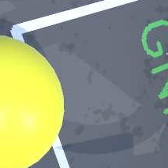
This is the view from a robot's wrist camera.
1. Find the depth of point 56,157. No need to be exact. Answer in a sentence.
Point 56,157 sits 13 centimeters from the camera.
